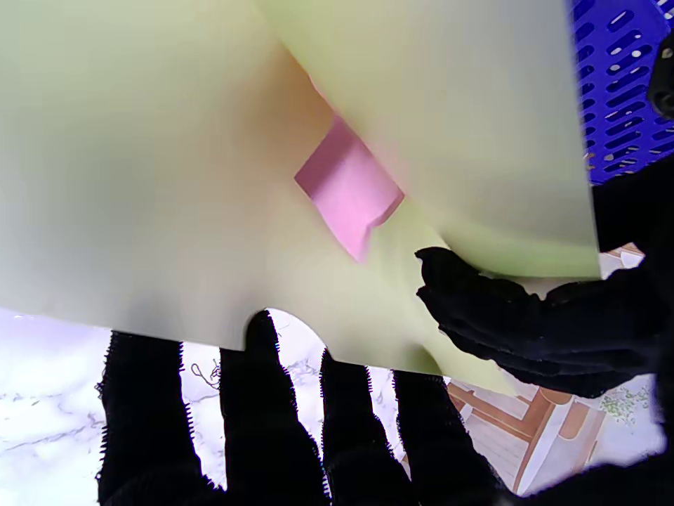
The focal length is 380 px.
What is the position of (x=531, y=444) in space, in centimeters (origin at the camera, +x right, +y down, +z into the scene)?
(29.2, 28.7, 54.6)

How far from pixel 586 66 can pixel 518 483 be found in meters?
0.538

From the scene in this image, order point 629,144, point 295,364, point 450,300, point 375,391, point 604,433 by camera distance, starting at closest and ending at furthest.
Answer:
point 450,300
point 295,364
point 375,391
point 629,144
point 604,433

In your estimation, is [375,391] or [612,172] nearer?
[375,391]

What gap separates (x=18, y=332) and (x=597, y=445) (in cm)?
65.9

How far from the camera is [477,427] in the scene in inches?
22.92

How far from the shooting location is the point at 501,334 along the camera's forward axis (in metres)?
0.137

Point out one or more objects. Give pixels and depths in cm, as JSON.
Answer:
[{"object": "blue holder", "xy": [632, 84], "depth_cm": 36.5}]

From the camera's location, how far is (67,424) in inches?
7.07

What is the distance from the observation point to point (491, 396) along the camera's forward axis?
0.606 m

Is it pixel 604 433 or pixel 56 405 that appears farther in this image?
pixel 604 433

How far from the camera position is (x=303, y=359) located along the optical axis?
11.03 inches

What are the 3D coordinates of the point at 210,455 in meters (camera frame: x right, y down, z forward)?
(-0.078, 0.128, 0.247)

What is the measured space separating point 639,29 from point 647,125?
128 millimetres

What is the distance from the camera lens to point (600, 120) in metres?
0.419

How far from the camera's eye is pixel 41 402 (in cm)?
16.9

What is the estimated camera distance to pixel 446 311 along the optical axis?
0.153 metres

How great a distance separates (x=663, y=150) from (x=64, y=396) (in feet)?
1.920
